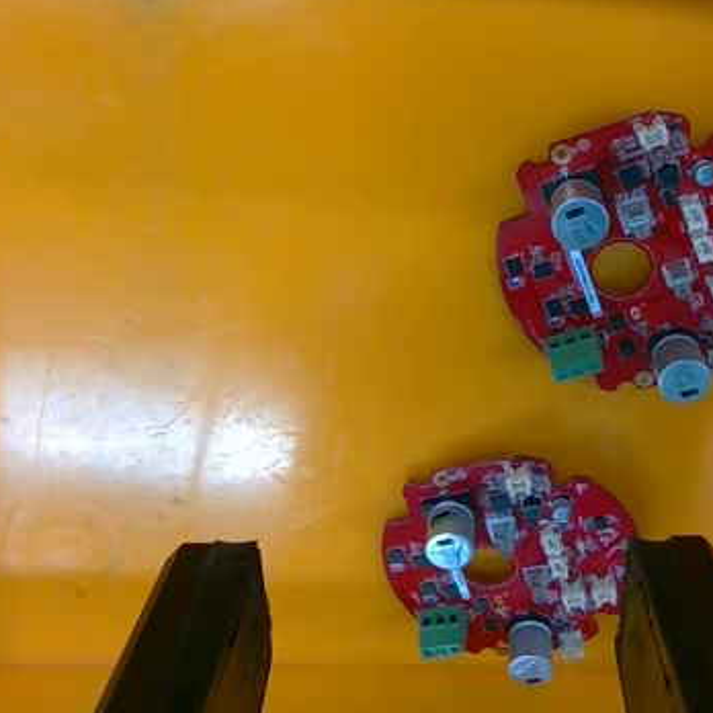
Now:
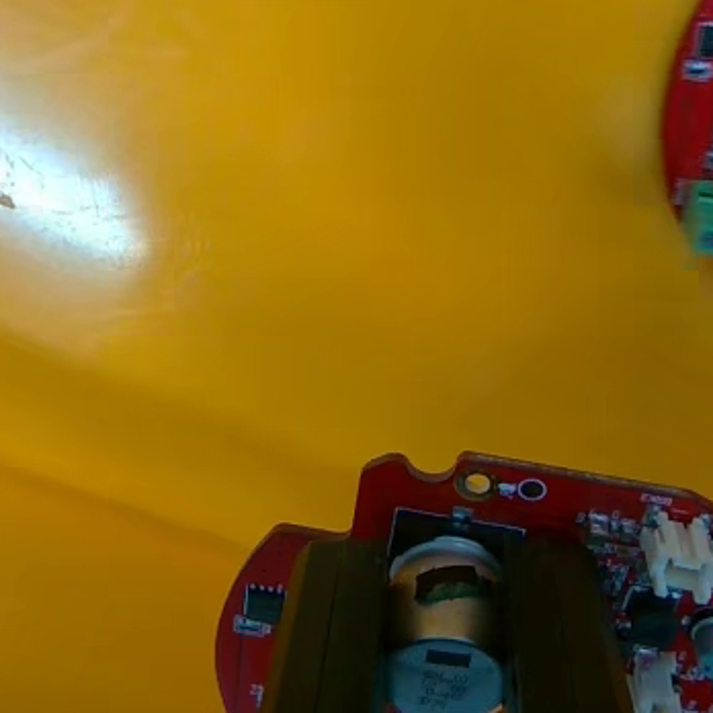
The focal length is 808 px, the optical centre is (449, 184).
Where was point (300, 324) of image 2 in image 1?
[369, 506]
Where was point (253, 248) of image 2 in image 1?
[322, 472]
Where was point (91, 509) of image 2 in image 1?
[293, 675]
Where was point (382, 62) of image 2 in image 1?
[346, 346]
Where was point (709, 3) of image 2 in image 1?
[501, 249]
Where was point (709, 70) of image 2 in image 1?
[521, 280]
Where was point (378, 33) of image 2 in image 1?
[337, 333]
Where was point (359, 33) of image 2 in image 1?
[328, 337]
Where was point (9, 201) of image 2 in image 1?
[179, 499]
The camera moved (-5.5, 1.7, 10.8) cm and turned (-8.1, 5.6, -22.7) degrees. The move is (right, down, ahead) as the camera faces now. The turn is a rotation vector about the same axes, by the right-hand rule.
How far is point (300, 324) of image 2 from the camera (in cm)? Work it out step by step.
Match in image 1: (369, 506)
Lens distortion: small
With the camera's turn undone = (369, 506) rotated by (8.1, -5.6, 22.7) degrees = (201, 319)
Disparity in x = 201 - 300 = -99 px
Pixels from centre = 201 - 449 = -248 px
Depth = (focal length * move right - pixels from centre * move ahead) / disparity = (808 * (-5.5) - (-248) * 10.8) / (-99) = (-4444 - (-2678.4)) / (-99) = -1765.6 / (-99) = 17.8 cm
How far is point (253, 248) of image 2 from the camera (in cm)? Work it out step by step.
Match in image 1: (322, 472)
Lens distortion: small
With the camera's turn undone = (322, 472) rotated by (8.1, -5.6, 22.7) degrees = (168, 272)
Disparity in x = 168 - 253 = -85 px
Pixels from centre = 168 - 449 = -281 px
Depth = (focal length * move right - pixels from centre * move ahead) / disparity = (808 * (-5.5) - (-281) * 10.8) / (-85) = (-4444 - (-3034.8)) / (-85) = -1409.2 / (-85) = 16.6 cm
